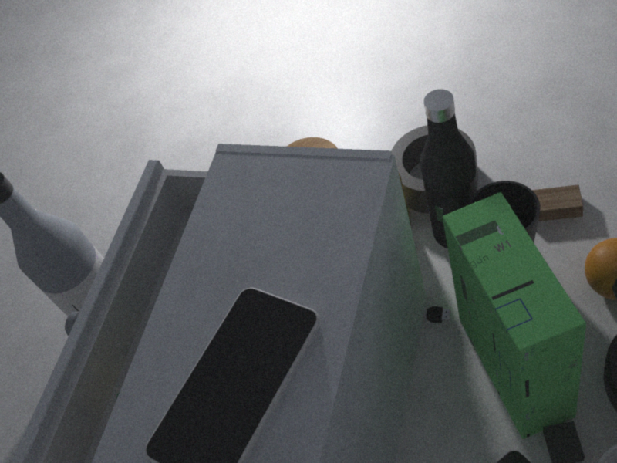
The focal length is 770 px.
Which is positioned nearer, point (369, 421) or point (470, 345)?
point (369, 421)

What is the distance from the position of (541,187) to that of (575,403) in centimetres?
30.3

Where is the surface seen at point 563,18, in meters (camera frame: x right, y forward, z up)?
(0.371, 1.118, 0.309)

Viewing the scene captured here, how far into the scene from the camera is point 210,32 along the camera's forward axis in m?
1.294

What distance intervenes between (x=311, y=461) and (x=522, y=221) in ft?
1.429

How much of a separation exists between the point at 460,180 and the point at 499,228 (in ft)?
0.476

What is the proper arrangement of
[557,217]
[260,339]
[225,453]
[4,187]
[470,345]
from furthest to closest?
[557,217] > [470,345] > [4,187] > [260,339] > [225,453]

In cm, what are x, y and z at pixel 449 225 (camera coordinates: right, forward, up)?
(13.0, 71.1, 0.5)

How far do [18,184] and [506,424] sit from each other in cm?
81.2

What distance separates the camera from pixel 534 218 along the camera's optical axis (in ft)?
2.641

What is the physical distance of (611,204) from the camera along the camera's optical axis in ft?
3.030

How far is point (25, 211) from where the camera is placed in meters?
0.783

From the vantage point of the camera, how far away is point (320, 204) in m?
0.689

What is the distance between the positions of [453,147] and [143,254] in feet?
1.109

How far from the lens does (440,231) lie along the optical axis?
0.918m

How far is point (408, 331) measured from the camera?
0.822m

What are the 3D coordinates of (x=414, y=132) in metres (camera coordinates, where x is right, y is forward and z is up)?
(0.138, 0.998, 0.129)

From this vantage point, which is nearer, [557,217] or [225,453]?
[225,453]

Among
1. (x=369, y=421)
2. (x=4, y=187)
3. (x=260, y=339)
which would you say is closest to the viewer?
(x=260, y=339)

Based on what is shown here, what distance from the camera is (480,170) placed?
998 mm

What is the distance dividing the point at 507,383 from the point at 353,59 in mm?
608

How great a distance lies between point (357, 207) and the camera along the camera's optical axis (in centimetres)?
67.7
